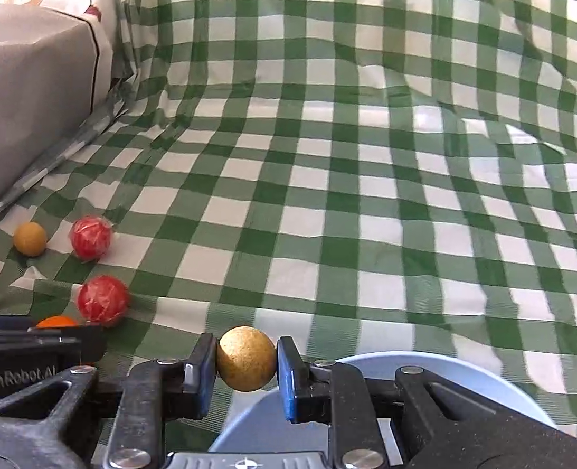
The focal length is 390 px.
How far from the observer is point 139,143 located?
383 mm

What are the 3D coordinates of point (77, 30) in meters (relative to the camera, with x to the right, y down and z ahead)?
(-0.207, -0.211, 0.322)

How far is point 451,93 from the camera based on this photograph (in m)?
0.435

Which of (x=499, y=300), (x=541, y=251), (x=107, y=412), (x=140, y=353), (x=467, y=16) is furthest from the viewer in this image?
(x=467, y=16)

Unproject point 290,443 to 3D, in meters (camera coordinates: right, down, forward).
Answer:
(0.003, 0.099, 0.171)

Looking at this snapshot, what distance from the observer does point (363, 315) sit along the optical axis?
251mm

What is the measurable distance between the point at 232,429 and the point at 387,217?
216mm

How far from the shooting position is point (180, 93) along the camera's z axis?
459 mm

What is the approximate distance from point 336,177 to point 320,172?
1.6 cm

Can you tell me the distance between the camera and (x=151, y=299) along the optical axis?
23.9 centimetres

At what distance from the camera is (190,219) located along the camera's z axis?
305 mm

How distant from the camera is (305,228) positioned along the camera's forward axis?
0.306 meters

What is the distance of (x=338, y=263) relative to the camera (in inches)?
11.09

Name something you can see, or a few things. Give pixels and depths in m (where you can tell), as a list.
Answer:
- light blue plate (464,375)
- small tan ball-like fruit (246,358): 0.119 m

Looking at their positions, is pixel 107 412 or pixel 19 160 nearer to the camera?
pixel 107 412

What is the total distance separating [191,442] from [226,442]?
1.33 inches

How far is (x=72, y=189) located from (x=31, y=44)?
147 mm

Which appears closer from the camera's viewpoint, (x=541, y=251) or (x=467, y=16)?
(x=541, y=251)
